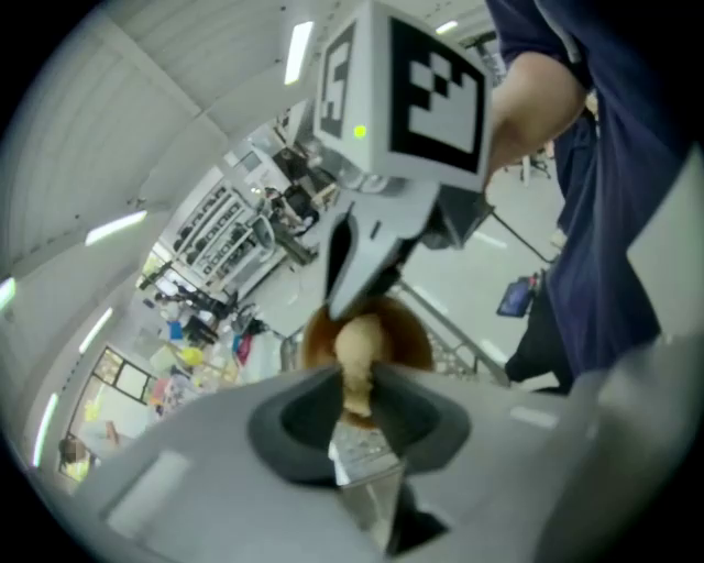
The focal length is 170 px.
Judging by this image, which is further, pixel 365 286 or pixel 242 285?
pixel 242 285

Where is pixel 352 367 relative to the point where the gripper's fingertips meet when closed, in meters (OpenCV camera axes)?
(-0.008, -0.006, -0.027)

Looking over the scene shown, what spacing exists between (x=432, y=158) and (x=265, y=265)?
358.7 cm

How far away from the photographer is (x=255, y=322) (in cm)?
65.2

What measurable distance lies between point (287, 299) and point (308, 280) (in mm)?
399

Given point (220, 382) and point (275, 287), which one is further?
point (275, 287)

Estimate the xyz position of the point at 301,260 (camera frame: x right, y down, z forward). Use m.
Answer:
(-0.763, -0.306, 2.381)

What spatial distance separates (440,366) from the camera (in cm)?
35.1

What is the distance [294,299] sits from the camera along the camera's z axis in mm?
2133

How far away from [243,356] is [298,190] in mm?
2778

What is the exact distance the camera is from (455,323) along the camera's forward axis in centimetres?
41.8

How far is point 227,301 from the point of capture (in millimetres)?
2585

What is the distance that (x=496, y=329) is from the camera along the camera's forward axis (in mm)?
349

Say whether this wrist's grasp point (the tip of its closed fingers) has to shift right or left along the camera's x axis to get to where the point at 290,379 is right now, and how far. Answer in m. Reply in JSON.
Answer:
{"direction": "left", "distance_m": 0.033}

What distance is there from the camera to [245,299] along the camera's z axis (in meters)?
3.096

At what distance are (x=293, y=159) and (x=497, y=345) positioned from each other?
499.5cm

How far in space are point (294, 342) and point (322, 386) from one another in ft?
2.322

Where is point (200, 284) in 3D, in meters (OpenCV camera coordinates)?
(-3.231, 0.077, 2.772)

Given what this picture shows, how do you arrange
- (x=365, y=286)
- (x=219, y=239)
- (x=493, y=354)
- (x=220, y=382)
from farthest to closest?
(x=219, y=239) → (x=220, y=382) → (x=493, y=354) → (x=365, y=286)

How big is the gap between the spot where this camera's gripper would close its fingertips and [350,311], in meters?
0.037

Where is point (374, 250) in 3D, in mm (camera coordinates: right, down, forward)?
(14, -20, 107)

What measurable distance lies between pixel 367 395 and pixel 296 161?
4944 mm

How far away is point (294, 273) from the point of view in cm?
263.1

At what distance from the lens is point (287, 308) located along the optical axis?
2084 millimetres

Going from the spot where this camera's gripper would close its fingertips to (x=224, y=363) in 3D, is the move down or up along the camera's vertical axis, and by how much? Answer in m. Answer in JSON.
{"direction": "down", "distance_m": 0.347}

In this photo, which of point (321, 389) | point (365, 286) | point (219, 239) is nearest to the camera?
point (321, 389)

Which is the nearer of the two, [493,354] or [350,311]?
[350,311]
